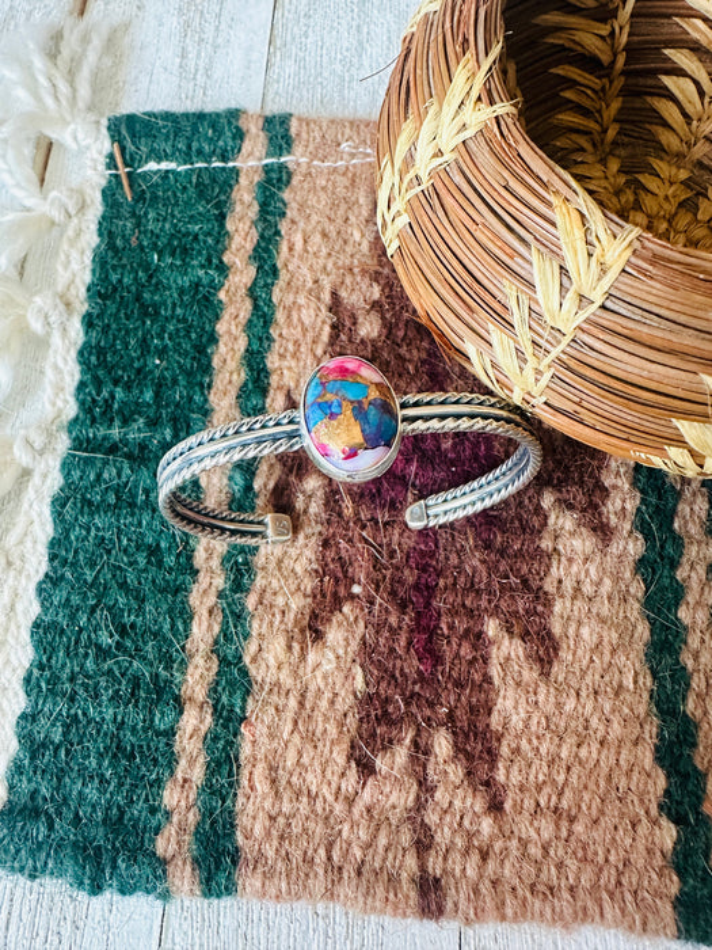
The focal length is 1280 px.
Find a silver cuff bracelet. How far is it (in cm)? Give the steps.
Location: (347, 449)
Edges: (157, 474), (529, 425)
Size in pixels = √((529 - 157)² + (474 - 425)²) = 375 px
Physical size ≈ 5.9 cm
Distance = focal length · physical size / size in pixels = 1280 · 5.9 / 375 = 20.1 cm
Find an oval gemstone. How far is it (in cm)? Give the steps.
Location: (350, 415)
Edges: (338, 357), (365, 477)
Size in pixels = √((365 - 338)² + (477 - 357)²) = 123 px
Physical size ≈ 1.9 cm
Distance = focal length · physical size / size in pixels = 1280 · 1.9 / 123 = 19.8 cm
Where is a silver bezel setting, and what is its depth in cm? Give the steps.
Location: (326, 462)
Edges: (332, 357), (360, 481)
Size in pixels = √((360 - 332)² + (481 - 357)²) = 127 px
Physical size ≈ 2.0 cm
Distance = focal length · physical size / size in pixels = 1280 · 2.0 / 127 = 20.2 cm
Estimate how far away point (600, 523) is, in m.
0.24
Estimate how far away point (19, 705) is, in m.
0.23
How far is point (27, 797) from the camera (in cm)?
22.6
